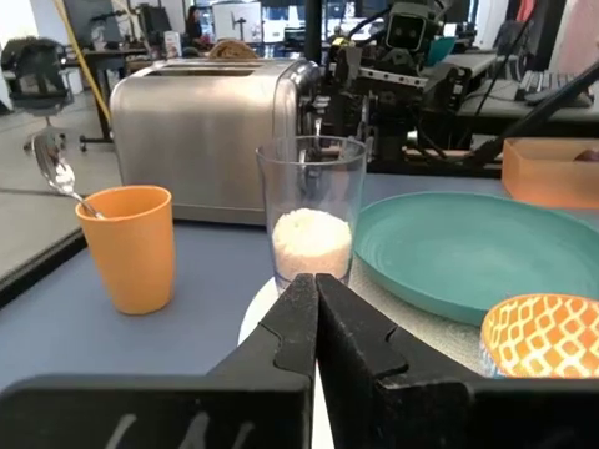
Where along the depth axis is the surface at (104, 366), counting from the camera? I need it in cm. Answer in JSON. Answer: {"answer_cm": 32.0}
Tell me the distance between the surface at (456, 164) and the brown bagel at (233, 50). I need it in cm. Answer in JSON. Answer: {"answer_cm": 43.3}
What's the camera depth reading for the brown bagel at (233, 50)? I need it in cm. Answer in JSON. Answer: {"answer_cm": 62.0}
Need depth of the spoon at (54, 168) from the camera. I need it in cm. Answer in JSON. Answer: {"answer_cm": 32.7}
How far from the surface at (146, 344) is the spoon at (54, 168)? I need it in cm. Answer in JSON. Answer: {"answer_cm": 16.8}
Distance from camera: which is greater, the surface at (371, 156) or the surface at (146, 344)? Answer in JSON. Answer: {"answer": "surface at (371, 156)"}
distance camera the surface at (246, 349)
I need it in cm. Answer in JSON. Answer: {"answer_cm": 6.5}
How far does the surface at (291, 201) lie from the point of view of this shot? I need it in cm. Answer in JSON. Answer: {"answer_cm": 30.8}
